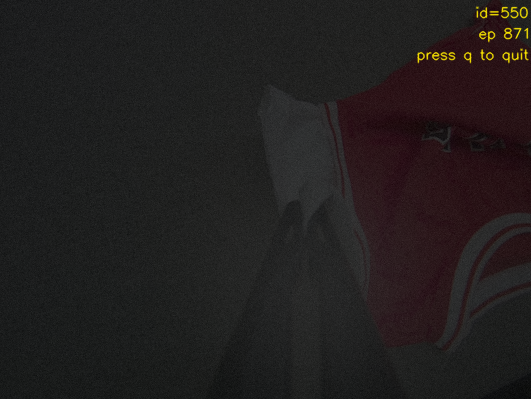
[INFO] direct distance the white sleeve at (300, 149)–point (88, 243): 5.6 inches.
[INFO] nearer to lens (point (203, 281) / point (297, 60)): Point (203, 281).
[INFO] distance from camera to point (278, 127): 6.1 inches.
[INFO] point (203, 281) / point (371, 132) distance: 6.4 inches.
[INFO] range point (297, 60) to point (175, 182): 5.9 inches.
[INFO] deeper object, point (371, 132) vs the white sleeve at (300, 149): Point (371, 132).
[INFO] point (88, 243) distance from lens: 7.0 inches.
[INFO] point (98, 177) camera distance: 7.5 inches.
